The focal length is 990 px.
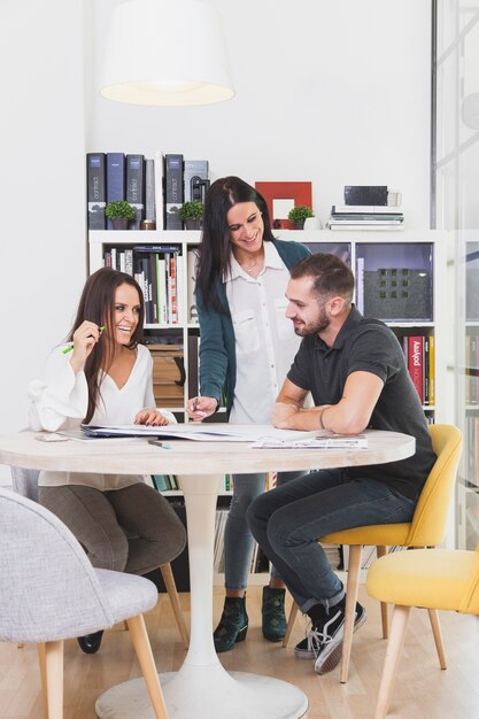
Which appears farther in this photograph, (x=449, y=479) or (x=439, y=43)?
(x=439, y=43)

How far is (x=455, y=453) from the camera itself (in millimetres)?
2811

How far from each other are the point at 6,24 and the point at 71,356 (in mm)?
1996

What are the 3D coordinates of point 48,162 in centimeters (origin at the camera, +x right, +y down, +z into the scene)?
(-82, -84, 424)

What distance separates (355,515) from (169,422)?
2.02ft

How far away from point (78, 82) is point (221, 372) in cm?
169

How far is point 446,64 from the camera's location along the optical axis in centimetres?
440

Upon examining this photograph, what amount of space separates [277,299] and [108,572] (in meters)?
1.38

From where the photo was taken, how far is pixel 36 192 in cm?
424

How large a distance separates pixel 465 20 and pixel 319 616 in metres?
2.58

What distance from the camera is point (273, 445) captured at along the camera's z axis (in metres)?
2.30

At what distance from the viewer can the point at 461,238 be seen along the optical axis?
4.20 m

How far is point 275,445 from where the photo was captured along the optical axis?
2303mm

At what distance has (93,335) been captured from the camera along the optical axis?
2.89 metres

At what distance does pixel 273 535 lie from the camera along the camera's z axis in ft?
9.32

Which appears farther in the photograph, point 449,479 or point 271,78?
point 271,78

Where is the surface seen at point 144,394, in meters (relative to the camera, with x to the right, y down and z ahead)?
(-0.31, 0.11, 3.20)

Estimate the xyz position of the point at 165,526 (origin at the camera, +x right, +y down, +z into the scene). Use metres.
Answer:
(-0.23, 0.51, 3.04)

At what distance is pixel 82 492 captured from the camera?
297 cm

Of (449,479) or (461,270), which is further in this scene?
(461,270)

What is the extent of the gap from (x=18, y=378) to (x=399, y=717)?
2.28 metres
